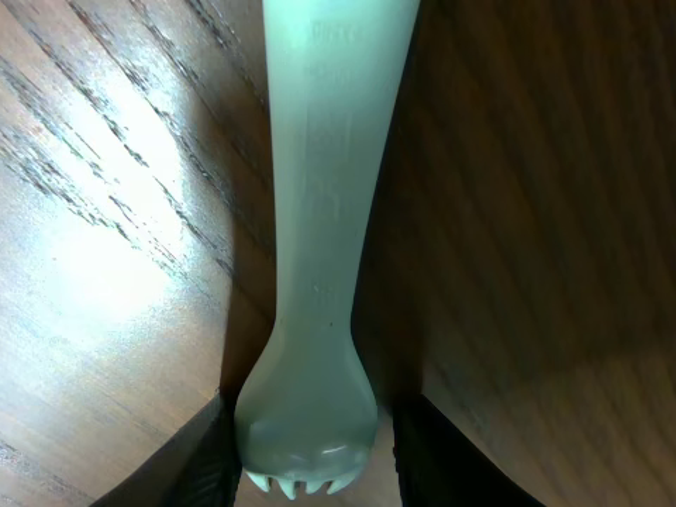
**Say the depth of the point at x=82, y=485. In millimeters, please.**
about 110 millimeters

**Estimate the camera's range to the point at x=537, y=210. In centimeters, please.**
about 7.3 centimeters

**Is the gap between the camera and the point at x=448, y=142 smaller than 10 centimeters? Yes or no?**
yes

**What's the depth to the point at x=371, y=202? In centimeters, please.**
about 6.9 centimeters

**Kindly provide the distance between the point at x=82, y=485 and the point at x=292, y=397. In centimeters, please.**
about 7.0 centimeters

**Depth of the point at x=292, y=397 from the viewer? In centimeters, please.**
about 8.3 centimeters

